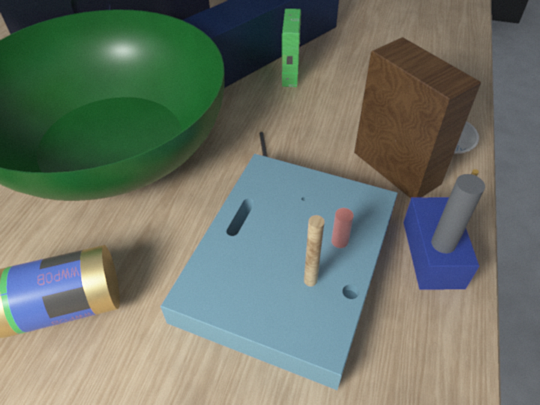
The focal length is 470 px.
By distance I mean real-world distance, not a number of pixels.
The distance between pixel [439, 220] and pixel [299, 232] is 105 millimeters.
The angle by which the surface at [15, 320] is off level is 70 deg.
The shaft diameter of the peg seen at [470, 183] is 18 millimeters.
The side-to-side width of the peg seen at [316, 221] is 10 millimeters.
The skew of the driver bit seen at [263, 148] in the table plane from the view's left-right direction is 83 deg.
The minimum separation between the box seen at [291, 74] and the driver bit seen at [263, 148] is 84 millimeters.
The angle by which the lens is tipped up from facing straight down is 41 deg.
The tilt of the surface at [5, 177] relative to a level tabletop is 85 deg.
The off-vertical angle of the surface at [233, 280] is 90 deg.
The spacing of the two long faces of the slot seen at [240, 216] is 10 millimeters.
